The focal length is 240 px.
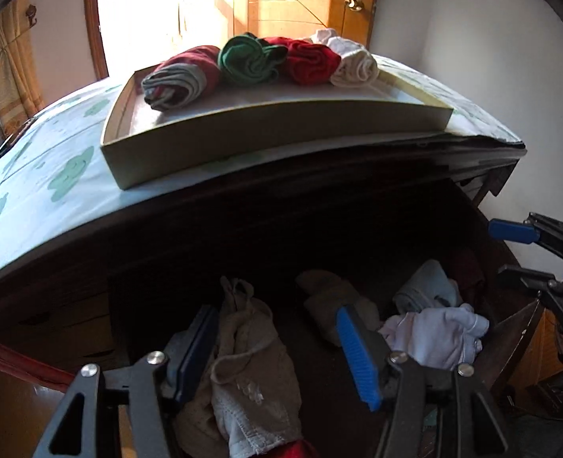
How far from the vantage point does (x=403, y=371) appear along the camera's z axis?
0.205ft

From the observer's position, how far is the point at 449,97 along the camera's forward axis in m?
0.381

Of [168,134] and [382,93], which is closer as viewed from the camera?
[168,134]

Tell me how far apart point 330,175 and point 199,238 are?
0.096 metres

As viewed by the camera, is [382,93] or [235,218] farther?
[382,93]

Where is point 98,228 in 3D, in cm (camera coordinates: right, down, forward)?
(-10.1, -0.3, 10.6)

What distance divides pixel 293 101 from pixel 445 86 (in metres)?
0.694

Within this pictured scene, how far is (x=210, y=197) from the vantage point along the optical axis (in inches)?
5.10

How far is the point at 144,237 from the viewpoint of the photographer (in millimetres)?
126

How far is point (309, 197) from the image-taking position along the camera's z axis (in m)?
0.169

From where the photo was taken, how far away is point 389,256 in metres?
0.293

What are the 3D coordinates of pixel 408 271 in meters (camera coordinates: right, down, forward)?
(0.163, 0.052, 0.277)

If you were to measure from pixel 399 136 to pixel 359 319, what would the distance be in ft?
0.522

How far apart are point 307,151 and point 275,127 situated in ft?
0.085

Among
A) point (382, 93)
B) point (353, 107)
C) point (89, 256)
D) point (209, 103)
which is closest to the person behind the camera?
point (89, 256)

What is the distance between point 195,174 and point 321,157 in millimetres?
80

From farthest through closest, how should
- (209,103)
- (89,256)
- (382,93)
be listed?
(382,93) → (209,103) → (89,256)

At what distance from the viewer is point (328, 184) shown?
168 millimetres

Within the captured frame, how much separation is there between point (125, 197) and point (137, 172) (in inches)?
0.63

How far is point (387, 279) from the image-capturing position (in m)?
0.270

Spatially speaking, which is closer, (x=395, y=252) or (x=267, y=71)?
(x=267, y=71)

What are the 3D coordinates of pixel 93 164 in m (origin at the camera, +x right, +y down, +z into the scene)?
(-0.145, -0.054, 0.141)

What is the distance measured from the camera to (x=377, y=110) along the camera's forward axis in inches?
6.29
